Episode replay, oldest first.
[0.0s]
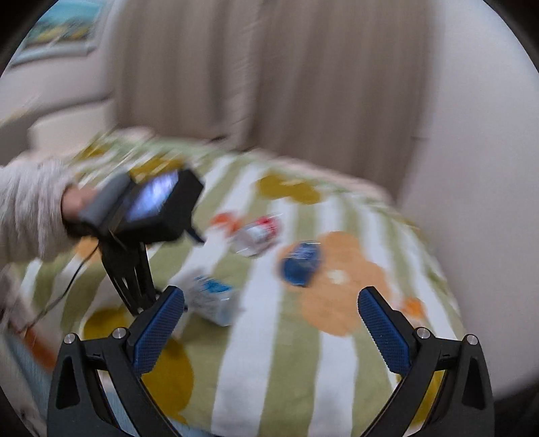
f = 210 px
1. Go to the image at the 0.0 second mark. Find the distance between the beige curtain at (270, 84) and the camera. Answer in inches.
35.6 inches
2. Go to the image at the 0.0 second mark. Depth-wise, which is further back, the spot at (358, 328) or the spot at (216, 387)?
The spot at (358, 328)
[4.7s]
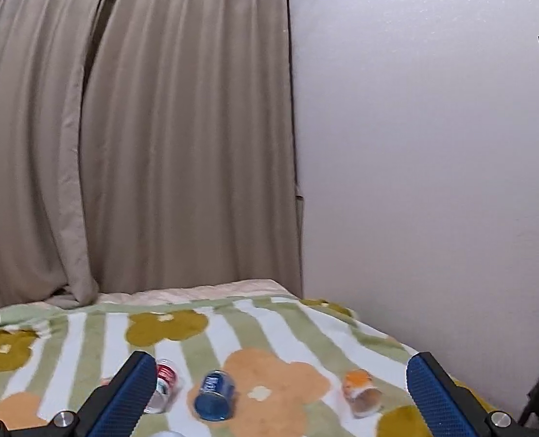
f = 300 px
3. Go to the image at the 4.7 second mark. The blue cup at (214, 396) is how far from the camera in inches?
16.1 inches
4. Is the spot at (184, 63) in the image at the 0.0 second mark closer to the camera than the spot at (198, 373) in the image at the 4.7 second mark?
No
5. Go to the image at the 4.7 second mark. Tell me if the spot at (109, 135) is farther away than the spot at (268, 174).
No
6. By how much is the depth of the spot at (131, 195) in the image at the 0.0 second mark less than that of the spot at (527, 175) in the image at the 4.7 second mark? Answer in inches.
10.6 inches
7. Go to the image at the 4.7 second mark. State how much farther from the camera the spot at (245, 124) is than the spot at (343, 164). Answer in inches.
12.0 inches
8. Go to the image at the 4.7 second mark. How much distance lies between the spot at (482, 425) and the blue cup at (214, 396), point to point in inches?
17.6 inches
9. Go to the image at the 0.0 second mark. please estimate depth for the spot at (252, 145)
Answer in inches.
44.2 inches
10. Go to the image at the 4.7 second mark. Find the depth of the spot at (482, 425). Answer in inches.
2.1 inches
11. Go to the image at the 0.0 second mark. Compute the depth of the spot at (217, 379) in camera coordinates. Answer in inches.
8.7 inches
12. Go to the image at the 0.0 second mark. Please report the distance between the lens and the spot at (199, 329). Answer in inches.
11.1 inches
